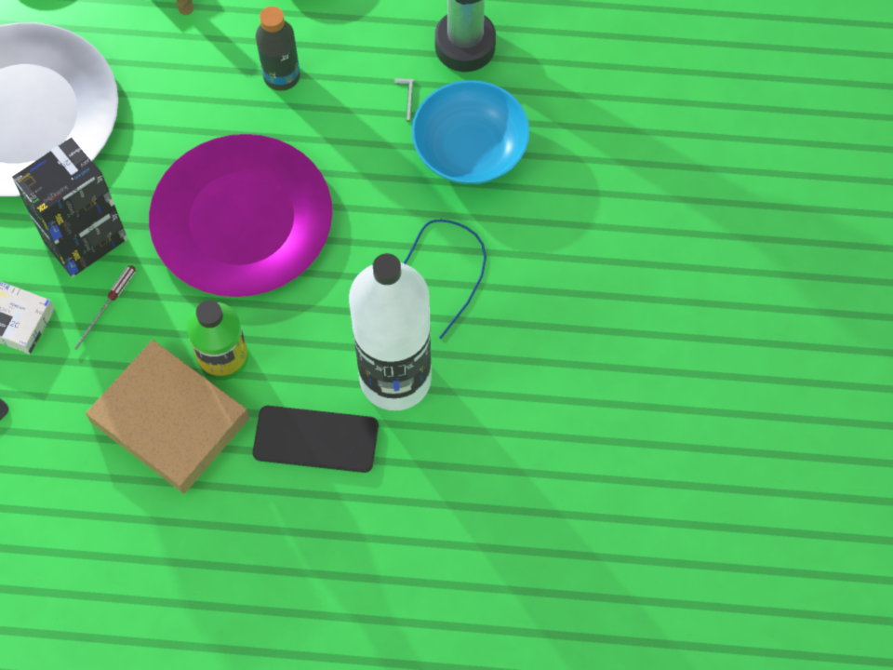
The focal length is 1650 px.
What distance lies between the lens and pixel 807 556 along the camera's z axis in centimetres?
193.6

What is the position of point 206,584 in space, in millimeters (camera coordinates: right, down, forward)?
(-279, 291, 1923)

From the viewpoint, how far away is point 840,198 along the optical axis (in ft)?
6.97

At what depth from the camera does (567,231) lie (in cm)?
210.6

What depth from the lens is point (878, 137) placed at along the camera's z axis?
216.1 centimetres

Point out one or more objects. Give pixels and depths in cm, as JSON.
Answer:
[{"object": "bottle", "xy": [218, 340], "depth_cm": 193.3}, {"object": "phone", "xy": [315, 438], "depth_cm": 198.6}]

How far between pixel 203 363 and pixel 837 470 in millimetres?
772

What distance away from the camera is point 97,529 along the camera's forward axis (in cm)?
194.9

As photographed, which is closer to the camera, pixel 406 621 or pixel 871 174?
pixel 406 621

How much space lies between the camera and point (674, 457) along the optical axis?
1985mm

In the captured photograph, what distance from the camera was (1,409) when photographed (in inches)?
78.79

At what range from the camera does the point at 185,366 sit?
199.6 centimetres

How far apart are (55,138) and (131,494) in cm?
50.4

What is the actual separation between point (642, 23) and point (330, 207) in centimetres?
50.2

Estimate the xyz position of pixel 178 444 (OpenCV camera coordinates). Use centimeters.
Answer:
(-31.8, 12.9, 195.6)

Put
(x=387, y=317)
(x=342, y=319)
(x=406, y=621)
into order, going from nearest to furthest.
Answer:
1. (x=387, y=317)
2. (x=406, y=621)
3. (x=342, y=319)

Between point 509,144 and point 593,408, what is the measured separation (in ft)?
1.24

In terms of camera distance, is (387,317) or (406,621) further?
(406,621)
